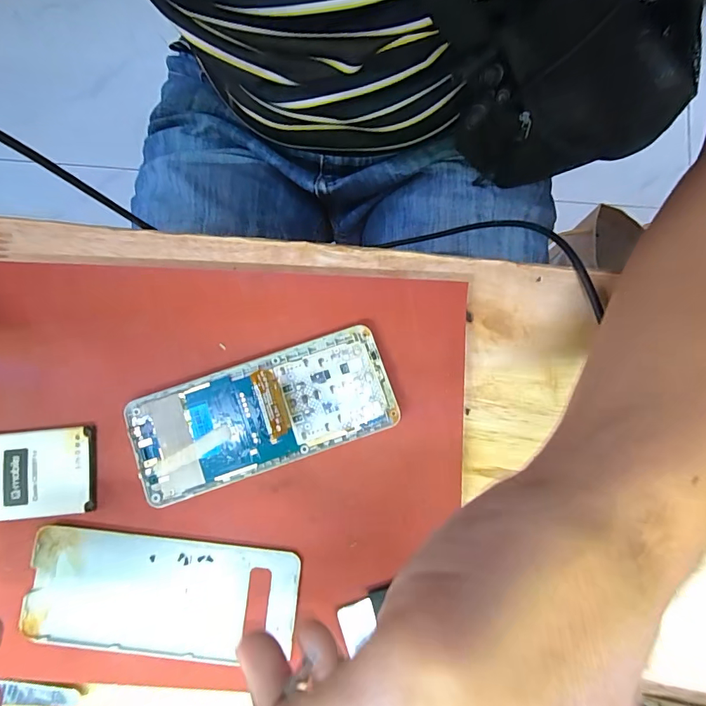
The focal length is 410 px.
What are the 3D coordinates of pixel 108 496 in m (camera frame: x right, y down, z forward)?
(-0.115, 0.068, 0.184)

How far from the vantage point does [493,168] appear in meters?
0.326

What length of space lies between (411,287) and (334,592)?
0.149 meters

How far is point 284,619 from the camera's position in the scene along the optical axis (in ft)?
0.580

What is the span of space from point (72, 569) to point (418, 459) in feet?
0.554

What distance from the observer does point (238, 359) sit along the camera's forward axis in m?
0.196

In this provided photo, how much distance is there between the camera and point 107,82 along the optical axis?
44.15 inches

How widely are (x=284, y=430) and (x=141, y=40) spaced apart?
53.67 inches

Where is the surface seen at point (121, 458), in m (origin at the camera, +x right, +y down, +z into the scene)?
(-0.109, 0.049, 0.185)

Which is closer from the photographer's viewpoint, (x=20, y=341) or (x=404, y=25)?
(x=20, y=341)

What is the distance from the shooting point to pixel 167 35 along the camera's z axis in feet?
3.656

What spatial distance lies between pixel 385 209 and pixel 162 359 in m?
0.278

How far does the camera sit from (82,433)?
18.4 centimetres

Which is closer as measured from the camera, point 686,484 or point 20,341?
point 686,484

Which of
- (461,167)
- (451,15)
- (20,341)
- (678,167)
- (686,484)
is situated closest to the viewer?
(686,484)

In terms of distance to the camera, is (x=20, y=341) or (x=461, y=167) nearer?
(x=20, y=341)

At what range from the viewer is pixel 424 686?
0.061 metres

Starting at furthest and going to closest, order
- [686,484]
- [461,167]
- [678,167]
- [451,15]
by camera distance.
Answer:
[678,167] → [461,167] → [451,15] → [686,484]

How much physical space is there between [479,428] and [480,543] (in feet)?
0.418

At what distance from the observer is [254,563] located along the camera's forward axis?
0.181 metres

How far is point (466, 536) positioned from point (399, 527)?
0.367ft

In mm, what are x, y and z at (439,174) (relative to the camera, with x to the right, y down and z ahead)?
(76, -156, 367)

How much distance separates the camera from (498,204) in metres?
0.345
